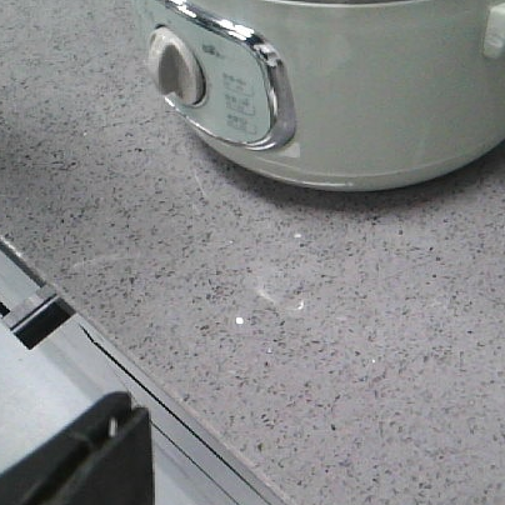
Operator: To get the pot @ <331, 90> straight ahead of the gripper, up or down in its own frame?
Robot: up
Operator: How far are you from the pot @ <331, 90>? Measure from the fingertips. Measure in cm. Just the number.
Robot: 20.1
